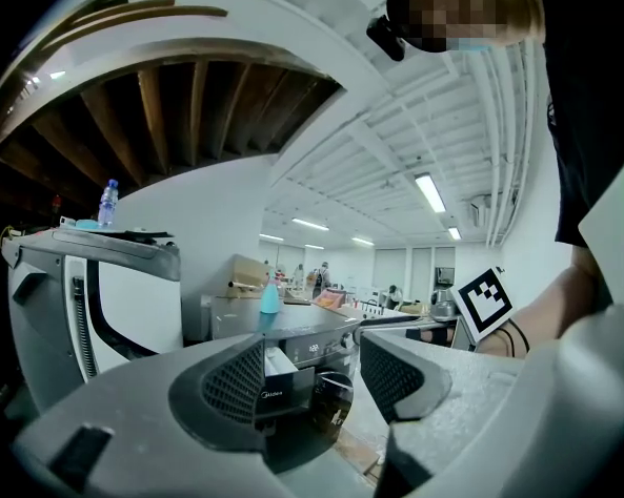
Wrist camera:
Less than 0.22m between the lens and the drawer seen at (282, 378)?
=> no
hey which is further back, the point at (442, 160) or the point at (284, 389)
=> the point at (442, 160)
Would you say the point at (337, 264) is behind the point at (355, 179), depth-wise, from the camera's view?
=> yes
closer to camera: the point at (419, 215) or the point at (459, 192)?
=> the point at (459, 192)
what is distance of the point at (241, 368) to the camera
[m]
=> 0.07m
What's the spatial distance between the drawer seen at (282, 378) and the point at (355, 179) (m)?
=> 2.90m
